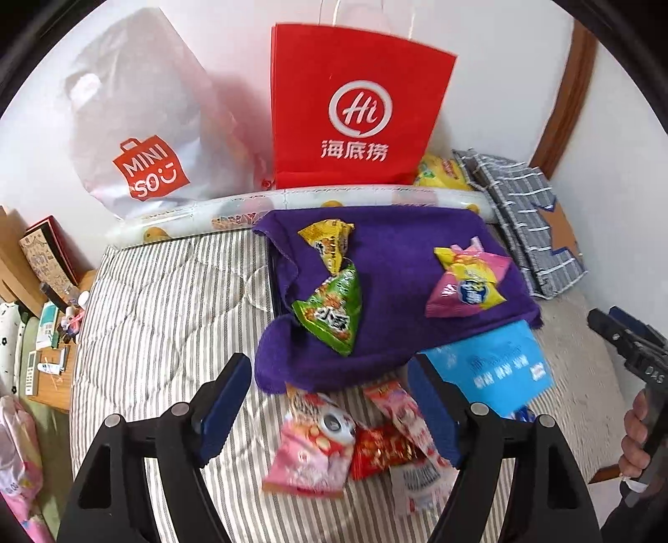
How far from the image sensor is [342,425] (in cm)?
17.2

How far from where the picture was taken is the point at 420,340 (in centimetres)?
26.2

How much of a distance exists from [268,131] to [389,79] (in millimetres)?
215

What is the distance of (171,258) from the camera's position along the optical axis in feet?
0.98

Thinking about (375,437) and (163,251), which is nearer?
(375,437)

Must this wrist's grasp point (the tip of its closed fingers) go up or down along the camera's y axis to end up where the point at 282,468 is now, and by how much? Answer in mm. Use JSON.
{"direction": "down", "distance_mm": 89}

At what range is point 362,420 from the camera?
0.704 feet

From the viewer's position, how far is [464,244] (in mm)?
356

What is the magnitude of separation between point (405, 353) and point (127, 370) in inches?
11.49

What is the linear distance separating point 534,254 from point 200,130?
49.6cm

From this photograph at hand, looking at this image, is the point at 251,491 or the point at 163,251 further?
the point at 163,251

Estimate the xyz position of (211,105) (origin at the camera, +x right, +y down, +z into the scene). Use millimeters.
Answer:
(-143, -222, 225)

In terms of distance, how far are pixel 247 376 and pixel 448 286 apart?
9.47 inches

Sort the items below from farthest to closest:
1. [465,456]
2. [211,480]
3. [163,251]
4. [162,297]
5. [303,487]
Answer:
[163,251] → [162,297] → [211,480] → [303,487] → [465,456]

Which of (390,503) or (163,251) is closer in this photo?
(390,503)

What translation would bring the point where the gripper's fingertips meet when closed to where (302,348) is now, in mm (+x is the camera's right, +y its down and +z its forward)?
(-26, 19, 106)

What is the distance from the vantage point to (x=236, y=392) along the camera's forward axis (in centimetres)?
9.1

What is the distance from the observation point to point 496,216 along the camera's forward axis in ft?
1.27

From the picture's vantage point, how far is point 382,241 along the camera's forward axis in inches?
13.49

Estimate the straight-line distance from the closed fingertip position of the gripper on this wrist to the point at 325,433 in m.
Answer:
0.08

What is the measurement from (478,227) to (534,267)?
0.12m

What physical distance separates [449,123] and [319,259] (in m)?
0.41

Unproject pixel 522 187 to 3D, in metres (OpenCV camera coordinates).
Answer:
(0.425, -0.226, 0.412)

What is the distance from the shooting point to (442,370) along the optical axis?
0.19 meters

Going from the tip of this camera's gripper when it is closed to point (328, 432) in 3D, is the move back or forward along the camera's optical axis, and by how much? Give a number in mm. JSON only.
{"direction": "forward", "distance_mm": 37}

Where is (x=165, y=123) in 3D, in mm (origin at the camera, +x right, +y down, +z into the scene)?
(-180, -183, 194)

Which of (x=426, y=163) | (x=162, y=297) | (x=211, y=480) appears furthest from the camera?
(x=426, y=163)
